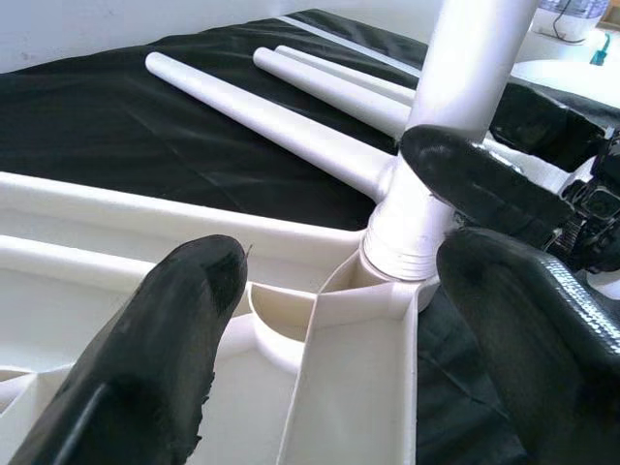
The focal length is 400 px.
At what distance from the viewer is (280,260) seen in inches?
10.12

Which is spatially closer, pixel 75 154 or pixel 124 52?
pixel 75 154

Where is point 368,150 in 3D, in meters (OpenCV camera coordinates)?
(0.044, -0.063, 0.309)

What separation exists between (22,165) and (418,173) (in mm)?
302

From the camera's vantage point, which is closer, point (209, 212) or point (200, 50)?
point (209, 212)

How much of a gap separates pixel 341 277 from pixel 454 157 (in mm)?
102

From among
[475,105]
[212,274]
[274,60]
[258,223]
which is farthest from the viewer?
[274,60]

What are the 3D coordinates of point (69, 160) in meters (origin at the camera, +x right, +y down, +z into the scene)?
(-0.197, -0.056, 0.312)

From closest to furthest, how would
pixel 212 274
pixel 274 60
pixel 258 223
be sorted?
pixel 212 274 → pixel 258 223 → pixel 274 60

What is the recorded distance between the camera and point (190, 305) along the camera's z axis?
68 millimetres

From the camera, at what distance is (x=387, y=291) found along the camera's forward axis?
22.0 cm

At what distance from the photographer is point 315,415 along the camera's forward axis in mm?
178

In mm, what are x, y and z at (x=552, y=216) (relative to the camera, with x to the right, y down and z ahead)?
(95, -5, 152)

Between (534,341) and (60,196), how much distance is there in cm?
28.5

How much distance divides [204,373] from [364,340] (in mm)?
146

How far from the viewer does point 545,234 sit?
6.12 inches

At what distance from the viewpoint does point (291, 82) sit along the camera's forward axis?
0.439 meters

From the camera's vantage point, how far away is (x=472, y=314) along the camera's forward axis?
8.6 centimetres

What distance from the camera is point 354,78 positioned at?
42.5 cm

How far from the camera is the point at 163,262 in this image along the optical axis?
0.077 meters

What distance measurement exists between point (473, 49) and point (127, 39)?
483 mm

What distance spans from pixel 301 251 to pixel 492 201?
0.126 meters

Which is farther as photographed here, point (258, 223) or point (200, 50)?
point (200, 50)
